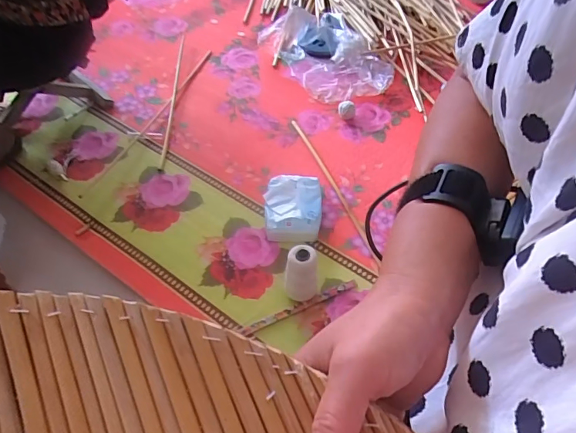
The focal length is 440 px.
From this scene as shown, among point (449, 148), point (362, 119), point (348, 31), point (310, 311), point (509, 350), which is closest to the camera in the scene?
point (509, 350)

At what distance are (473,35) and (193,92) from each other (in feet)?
3.04

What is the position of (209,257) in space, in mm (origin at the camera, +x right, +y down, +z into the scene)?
(-147, 76, 828)

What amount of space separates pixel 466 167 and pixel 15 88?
0.92 meters

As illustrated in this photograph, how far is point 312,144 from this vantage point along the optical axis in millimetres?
1025

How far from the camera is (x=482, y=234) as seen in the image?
28.5 cm

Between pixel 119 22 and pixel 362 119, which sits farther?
pixel 119 22

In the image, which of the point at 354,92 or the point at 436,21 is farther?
the point at 436,21

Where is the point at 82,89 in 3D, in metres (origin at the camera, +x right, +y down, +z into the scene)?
(-0.492, -0.302, 1.055)

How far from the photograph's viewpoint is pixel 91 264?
836 millimetres

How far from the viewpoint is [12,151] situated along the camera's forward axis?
0.97 m

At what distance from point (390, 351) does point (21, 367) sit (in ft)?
0.56

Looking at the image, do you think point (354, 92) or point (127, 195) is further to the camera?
point (354, 92)

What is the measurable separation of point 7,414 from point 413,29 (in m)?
1.28

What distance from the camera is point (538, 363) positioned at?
192 millimetres

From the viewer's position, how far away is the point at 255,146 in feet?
3.30

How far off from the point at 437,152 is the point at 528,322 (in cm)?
14.7

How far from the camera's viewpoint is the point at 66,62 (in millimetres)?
890

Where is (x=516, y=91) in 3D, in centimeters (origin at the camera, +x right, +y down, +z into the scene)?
(12.4, -6.8, 23.5)

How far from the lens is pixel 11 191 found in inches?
37.15

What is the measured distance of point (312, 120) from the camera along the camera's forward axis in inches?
42.17

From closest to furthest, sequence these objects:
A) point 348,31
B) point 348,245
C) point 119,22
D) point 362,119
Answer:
1. point 348,245
2. point 362,119
3. point 348,31
4. point 119,22

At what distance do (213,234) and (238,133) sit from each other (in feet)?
0.95
